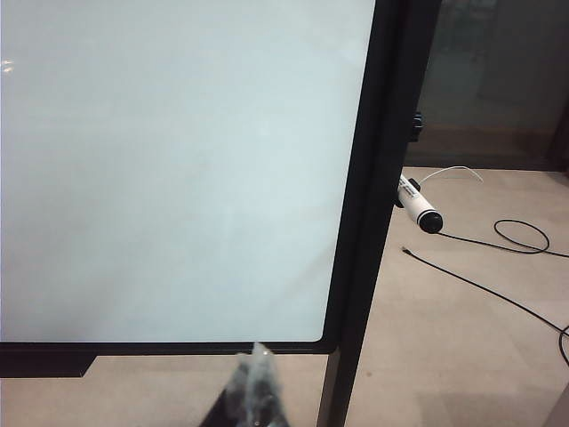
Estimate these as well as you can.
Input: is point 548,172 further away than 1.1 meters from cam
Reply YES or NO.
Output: YES
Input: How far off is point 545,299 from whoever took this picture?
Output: It's about 152.0 centimeters away.
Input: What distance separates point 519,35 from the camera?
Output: It's roughly 218.9 centimeters from the lens.
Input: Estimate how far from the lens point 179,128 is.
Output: It's 27.7 centimeters away.
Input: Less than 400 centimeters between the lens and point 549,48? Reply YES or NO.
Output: YES
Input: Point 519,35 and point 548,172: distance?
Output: About 95.0 centimeters.
